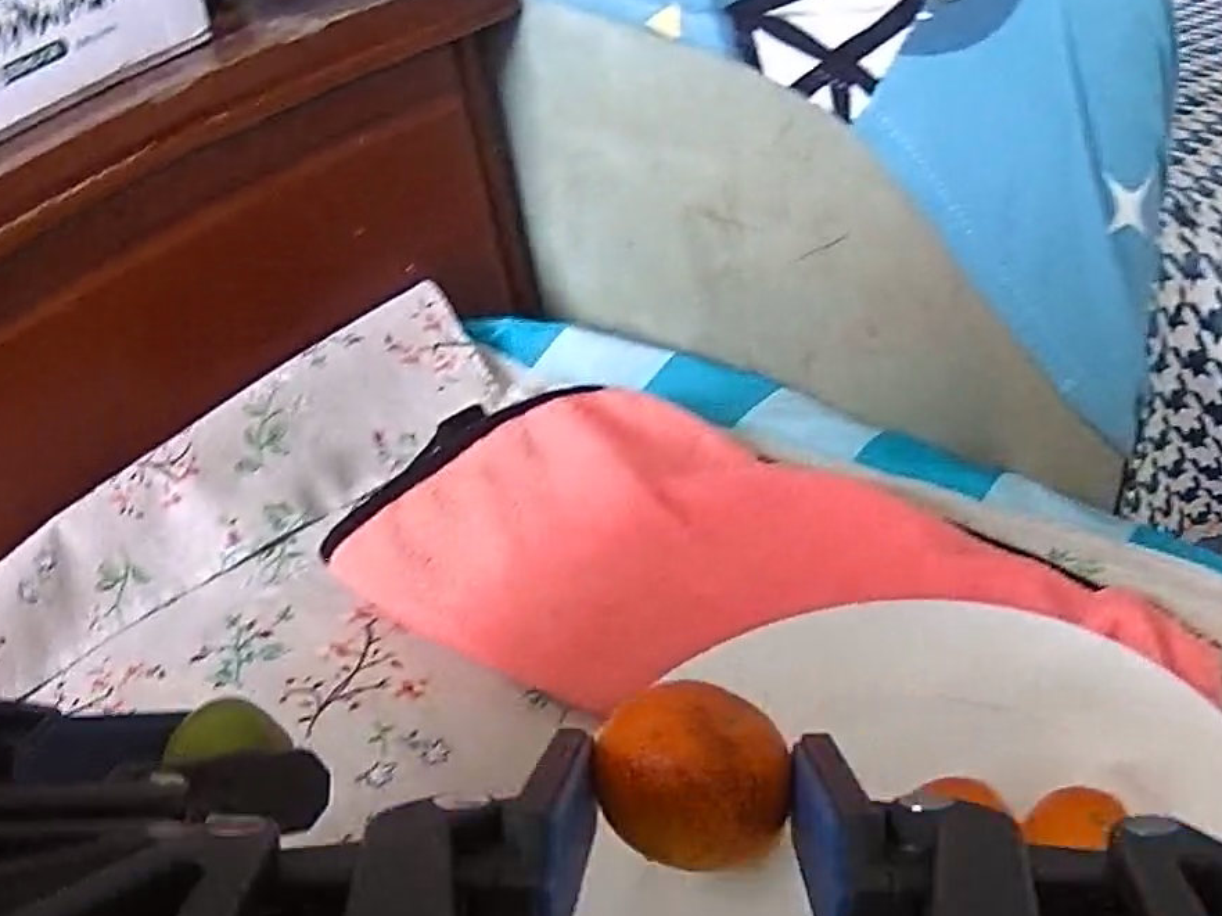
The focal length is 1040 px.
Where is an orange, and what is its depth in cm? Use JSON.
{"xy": [690, 767], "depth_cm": 13.1}
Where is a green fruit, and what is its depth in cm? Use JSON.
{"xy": [220, 729], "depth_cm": 20.1}
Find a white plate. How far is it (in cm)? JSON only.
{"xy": [1030, 704], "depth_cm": 27.7}
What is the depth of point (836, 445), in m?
0.410
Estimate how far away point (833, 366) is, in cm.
43.0
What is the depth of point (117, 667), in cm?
35.4
